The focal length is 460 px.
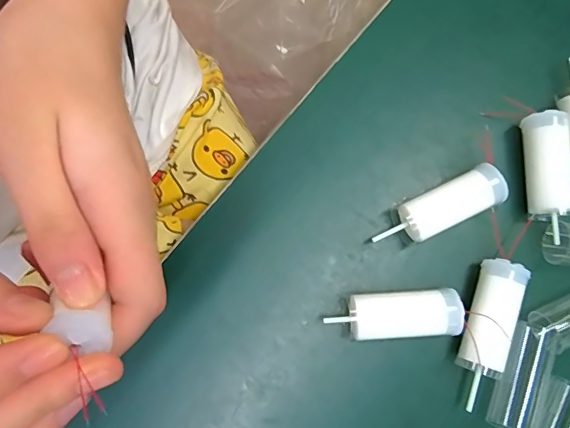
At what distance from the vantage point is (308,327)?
0.213 m

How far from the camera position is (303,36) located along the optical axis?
0.730 m

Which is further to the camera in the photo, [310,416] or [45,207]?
[310,416]

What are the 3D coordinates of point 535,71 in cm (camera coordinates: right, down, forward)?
(13.5, -7.6, 24.2)

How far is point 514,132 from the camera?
0.761ft

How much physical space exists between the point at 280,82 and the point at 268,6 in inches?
4.48

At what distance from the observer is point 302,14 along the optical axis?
73.8cm

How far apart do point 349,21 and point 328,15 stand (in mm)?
37

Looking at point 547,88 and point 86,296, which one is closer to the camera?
point 86,296

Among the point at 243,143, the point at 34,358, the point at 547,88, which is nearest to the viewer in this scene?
the point at 34,358

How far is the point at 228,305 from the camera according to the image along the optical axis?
0.705 feet

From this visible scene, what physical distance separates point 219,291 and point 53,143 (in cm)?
10.2

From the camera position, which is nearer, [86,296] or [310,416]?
[86,296]

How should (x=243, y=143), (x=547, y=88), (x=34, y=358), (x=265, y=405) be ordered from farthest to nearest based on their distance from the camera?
(x=243, y=143) > (x=547, y=88) > (x=265, y=405) > (x=34, y=358)

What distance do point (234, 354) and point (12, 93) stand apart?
0.447 ft

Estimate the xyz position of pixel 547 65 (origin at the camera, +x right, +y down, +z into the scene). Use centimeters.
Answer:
(14.0, -7.9, 23.9)

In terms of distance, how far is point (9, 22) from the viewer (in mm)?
156

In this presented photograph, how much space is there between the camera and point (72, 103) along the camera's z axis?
14.9cm

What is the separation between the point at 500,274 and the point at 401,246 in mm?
46

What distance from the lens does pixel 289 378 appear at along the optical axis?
0.210 meters

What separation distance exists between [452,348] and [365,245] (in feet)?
0.208

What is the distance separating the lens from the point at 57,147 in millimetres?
146

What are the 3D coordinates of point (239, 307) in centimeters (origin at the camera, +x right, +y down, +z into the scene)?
(-2.1, 4.4, 21.4)
